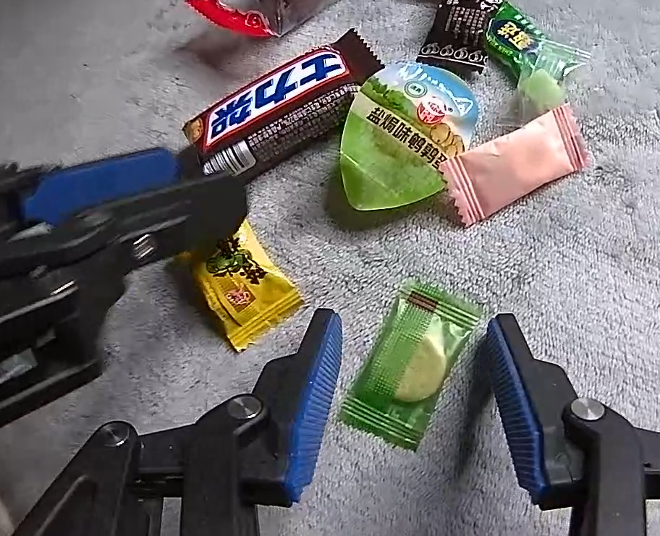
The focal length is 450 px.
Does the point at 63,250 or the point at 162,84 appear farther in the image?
the point at 162,84

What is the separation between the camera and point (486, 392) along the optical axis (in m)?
0.120

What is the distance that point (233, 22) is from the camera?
163 mm

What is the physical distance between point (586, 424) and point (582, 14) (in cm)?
16.9

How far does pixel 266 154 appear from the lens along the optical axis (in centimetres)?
14.7

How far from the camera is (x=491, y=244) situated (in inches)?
5.16

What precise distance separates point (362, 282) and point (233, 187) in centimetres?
4.9

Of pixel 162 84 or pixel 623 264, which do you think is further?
pixel 162 84

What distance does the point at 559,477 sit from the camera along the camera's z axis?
6.4 cm

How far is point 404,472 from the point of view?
120 millimetres

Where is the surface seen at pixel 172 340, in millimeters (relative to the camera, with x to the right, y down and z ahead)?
(-56, 26, 150)

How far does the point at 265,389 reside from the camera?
0.090 meters

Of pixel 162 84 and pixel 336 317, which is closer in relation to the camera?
pixel 336 317

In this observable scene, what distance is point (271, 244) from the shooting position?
0.490 feet

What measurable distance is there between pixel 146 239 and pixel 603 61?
172mm

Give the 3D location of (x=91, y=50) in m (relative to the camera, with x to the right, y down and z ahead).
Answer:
(-0.149, -0.121, 0.217)

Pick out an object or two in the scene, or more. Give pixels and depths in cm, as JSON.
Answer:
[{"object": "pink packet", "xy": [514, 163], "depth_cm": 12.7}, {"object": "green triangular pack", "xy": [399, 145], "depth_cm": 12.8}, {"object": "brown chocolate bar", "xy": [283, 108], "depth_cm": 14.1}, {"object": "yellow packet", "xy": [243, 286], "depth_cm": 13.8}, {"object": "flat green packet", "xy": [413, 365], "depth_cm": 12.6}]

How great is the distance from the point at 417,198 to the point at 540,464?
8.6 centimetres
